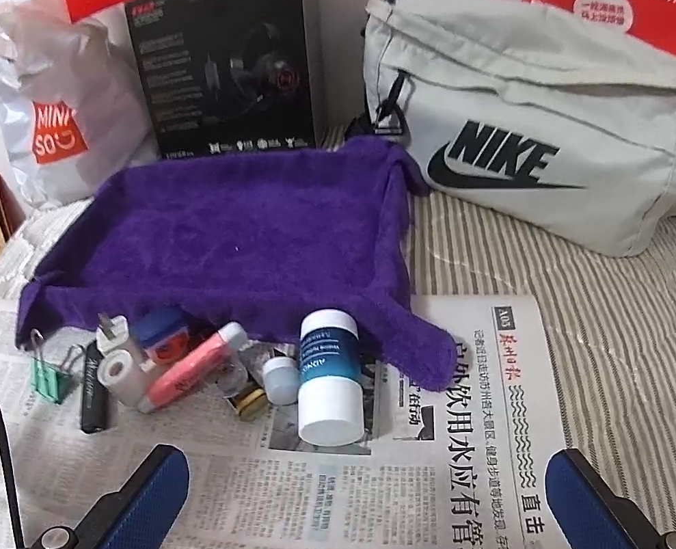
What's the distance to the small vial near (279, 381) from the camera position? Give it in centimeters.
24.1 centimetres.

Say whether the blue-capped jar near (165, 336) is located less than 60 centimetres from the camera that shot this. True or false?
True.

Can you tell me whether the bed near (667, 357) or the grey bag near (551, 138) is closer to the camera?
The bed.

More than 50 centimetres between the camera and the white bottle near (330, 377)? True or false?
False.

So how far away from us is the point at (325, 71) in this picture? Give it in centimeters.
51.1 centimetres.

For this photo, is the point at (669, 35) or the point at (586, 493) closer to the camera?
The point at (586, 493).

